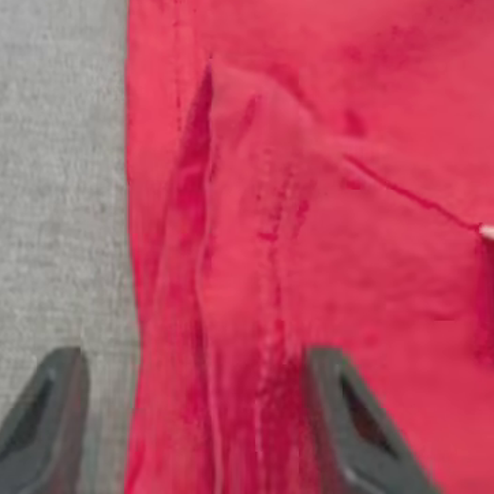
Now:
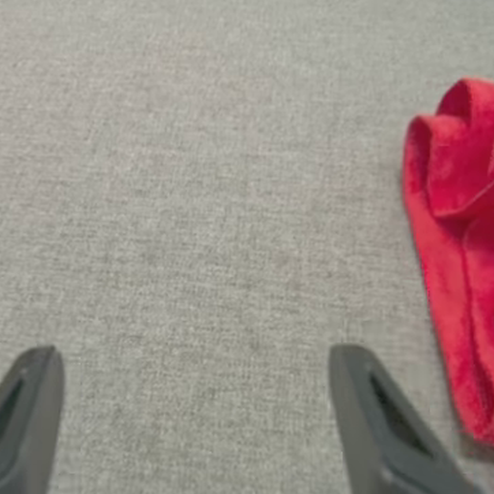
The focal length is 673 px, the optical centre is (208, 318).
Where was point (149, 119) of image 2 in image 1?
out of view
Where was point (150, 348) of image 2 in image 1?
out of view
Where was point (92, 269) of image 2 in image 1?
out of view
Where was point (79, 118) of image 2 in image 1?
out of view
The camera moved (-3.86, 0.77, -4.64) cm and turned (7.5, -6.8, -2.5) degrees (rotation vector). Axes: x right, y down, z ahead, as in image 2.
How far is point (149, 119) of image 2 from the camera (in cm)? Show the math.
Match in image 1: out of view, so can't triangulate
Estimated depth ≈ 24.0 cm
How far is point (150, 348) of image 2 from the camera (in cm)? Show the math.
Match in image 1: out of view, so can't triangulate
Estimated depth ≈ 17.4 cm
